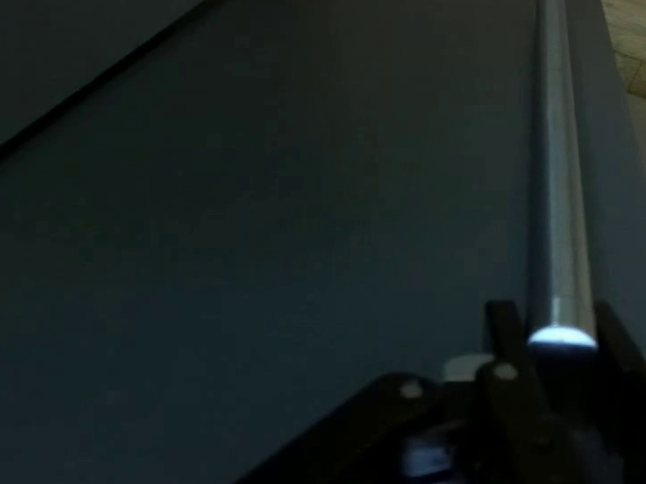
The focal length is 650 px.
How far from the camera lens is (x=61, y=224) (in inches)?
8.53

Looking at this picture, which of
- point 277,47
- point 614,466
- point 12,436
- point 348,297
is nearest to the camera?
point 614,466

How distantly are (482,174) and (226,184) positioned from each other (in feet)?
0.306

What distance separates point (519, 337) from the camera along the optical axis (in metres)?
0.139

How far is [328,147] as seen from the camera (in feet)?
0.839

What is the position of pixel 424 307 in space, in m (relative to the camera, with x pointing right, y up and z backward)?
(0.030, -0.019, -0.188)

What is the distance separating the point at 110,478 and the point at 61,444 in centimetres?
1.5

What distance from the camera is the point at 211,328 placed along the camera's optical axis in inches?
7.22

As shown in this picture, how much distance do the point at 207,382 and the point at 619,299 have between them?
12.0cm

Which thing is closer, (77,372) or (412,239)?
(77,372)

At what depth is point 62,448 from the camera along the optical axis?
154mm

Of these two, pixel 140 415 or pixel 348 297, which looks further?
pixel 348 297

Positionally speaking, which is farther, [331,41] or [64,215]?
[331,41]

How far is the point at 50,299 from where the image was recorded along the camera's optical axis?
191 millimetres

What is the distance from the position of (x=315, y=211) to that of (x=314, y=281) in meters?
0.035

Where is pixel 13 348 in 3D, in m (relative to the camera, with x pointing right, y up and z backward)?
(-0.076, -0.027, -0.178)

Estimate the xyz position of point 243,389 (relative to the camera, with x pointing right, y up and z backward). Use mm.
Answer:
(-19, -37, -167)

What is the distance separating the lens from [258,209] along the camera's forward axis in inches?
8.85

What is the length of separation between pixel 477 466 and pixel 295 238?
112mm

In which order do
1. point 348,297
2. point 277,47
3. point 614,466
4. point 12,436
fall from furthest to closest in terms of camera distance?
point 277,47 > point 348,297 > point 12,436 > point 614,466

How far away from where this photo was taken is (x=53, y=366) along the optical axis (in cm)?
17.3

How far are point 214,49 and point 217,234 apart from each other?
13.8 cm

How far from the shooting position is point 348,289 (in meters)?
0.195
